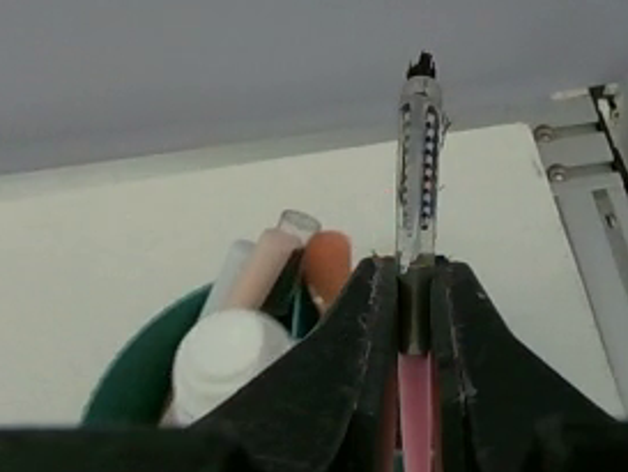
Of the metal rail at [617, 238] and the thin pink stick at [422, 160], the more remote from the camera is the metal rail.
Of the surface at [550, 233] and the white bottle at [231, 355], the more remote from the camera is the surface at [550, 233].
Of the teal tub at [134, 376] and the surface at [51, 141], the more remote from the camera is the surface at [51, 141].
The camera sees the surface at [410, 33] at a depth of 482 mm.
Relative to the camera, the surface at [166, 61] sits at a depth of 484 mm.
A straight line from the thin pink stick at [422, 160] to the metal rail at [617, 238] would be 392 mm long.
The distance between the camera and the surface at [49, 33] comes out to 462 mm.
